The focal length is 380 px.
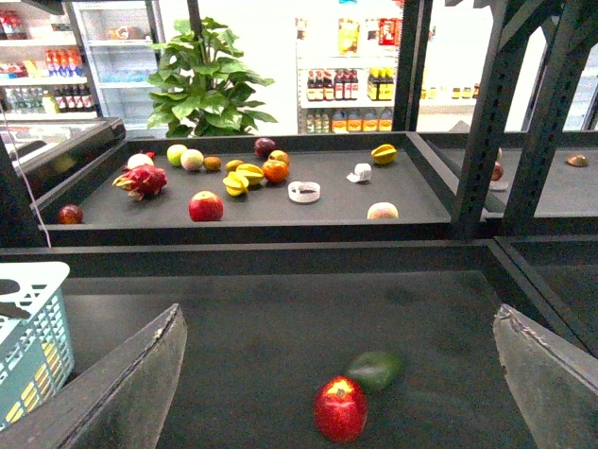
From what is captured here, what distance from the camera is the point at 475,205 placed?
2.682 ft

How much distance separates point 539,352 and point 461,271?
2.696ft

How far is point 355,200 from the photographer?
1.160 meters

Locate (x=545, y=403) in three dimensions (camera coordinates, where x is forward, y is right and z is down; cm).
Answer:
(8.0, 5.3, 3.9)

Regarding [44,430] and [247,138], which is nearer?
[44,430]

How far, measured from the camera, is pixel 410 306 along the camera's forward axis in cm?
74.6

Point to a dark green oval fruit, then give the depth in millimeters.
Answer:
(374, 369), 563 millimeters

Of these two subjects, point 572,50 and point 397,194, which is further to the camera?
point 397,194

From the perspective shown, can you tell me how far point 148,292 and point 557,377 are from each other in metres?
0.826

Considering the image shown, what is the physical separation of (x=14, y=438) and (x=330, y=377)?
0.591 metres

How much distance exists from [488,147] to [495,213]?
337 millimetres

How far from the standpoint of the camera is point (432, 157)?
130.0 cm

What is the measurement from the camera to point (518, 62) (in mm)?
664

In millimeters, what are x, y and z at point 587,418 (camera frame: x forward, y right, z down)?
(70, 55, 37)

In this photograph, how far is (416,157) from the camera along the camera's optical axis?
54.77 inches

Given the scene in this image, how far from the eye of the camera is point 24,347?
508mm

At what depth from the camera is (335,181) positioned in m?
1.286

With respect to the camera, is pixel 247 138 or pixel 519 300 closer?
pixel 519 300

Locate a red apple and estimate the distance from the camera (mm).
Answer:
(340, 408), 488 mm
